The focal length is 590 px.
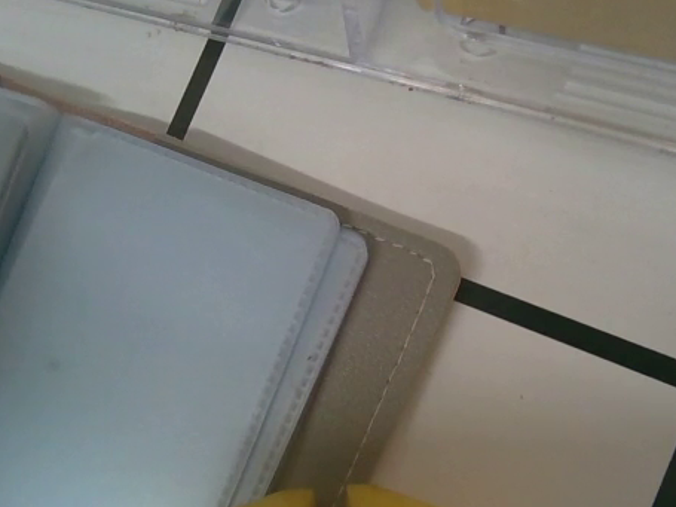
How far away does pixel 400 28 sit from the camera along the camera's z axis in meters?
0.106

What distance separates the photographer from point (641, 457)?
0.282 ft

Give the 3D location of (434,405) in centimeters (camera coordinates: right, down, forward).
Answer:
(1.5, 2.4, 9.3)

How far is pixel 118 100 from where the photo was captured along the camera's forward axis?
0.381ft

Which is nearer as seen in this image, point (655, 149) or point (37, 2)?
point (655, 149)

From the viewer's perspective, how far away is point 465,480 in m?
0.090

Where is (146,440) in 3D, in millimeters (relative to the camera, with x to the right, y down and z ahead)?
(-31, 30, 92)

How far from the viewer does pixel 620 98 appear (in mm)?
96

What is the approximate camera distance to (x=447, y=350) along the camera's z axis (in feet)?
0.310

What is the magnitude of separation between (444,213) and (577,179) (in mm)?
21

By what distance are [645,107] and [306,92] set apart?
0.056 meters

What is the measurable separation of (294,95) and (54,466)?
7.7 centimetres

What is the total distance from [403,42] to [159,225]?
53mm

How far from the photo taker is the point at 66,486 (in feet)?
0.304

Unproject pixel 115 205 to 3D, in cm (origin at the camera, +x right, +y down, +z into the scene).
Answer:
(-3.8, -0.8, 10.1)

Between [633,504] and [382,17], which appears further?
[382,17]

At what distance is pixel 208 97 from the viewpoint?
0.368 feet

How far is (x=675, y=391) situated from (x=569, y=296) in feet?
0.067

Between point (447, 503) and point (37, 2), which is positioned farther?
point (37, 2)

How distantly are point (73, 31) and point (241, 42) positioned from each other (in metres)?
0.038

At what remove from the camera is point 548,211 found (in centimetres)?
9.6
